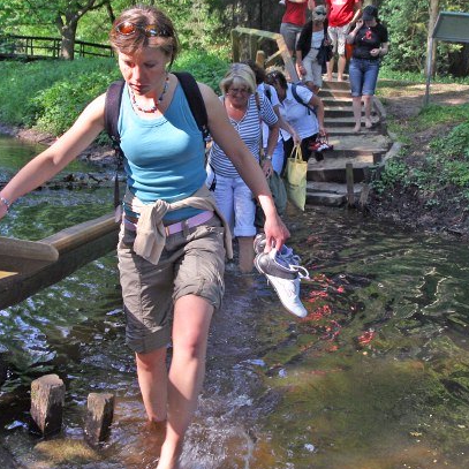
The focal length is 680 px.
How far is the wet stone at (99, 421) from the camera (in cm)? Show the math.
Opposite edges: (101, 392), (95, 445)
Actual size: about 29.1 cm
Size in pixels = sqrt((101 - 95)^2 + (445 - 392)^2) = 53 px
Distance = focal length * actual size / size in pixels = 680 * 29.1 / 53 = 373.4 cm
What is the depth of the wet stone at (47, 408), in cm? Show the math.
Opposite edges: (48, 374), (47, 435)
Actual size: about 33.5 cm
Size in pixels = sqrt((48 - 47)^2 + (435 - 374)^2) = 61 px
Distance = focal length * actual size / size in pixels = 680 * 33.5 / 61 = 373.4 cm
